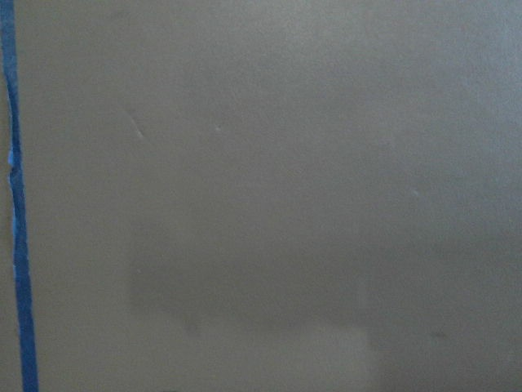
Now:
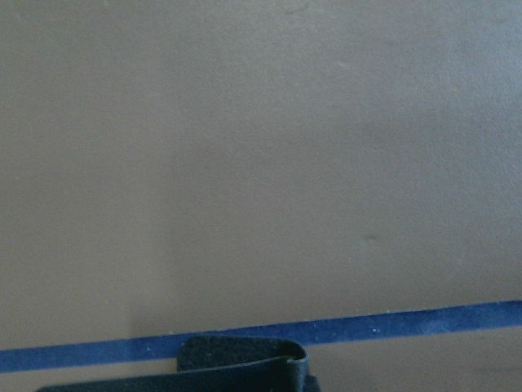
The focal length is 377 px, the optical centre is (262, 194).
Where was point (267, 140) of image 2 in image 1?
[354, 253]
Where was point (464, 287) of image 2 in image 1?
[511, 378]
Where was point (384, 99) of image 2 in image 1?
[451, 224]
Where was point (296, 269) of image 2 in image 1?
[376, 358]
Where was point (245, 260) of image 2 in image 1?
[334, 349]
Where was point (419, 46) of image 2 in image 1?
[481, 182]
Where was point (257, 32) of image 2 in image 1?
[346, 163]
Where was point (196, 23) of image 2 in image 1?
[294, 152]
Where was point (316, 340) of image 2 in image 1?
out of view
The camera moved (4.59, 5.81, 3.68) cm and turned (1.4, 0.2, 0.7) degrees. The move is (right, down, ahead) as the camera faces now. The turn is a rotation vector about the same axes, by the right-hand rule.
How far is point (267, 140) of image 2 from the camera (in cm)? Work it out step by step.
In image 1: (354, 253)
Lens distortion: small
Corrected for the turn = (354, 253) rotated by (-1.4, -0.2, -0.7) degrees = (354, 261)
Shift in y = 261 - 140 = 121 px
Pixels from centre = 261 - 194 = 67 px
Depth = (focal length × move down - pixels from centre × move ahead) / shift = (377 × 5.81 - 67 × 3.68) / 121 = (2190.37 - 246.56) / 121 = 1943.81 / 121 = 16.1 cm
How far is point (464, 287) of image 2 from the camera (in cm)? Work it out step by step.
In image 1: (511, 378)
Lens distortion: small
Corrected for the turn = (511, 378) rotated by (-1.4, -0.2, -0.7) degrees = (514, 386)
Shift in y = 386 - 287 = 99 px
Pixels from centre = 386 - 194 = 192 px
Depth = (focal length × move down - pixels from centre × move ahead) / shift = (377 × 5.81 - 192 × 3.68) / 99 = (2190.37 - 706.56) / 99 = 1483.81 / 99 = 15.0 cm
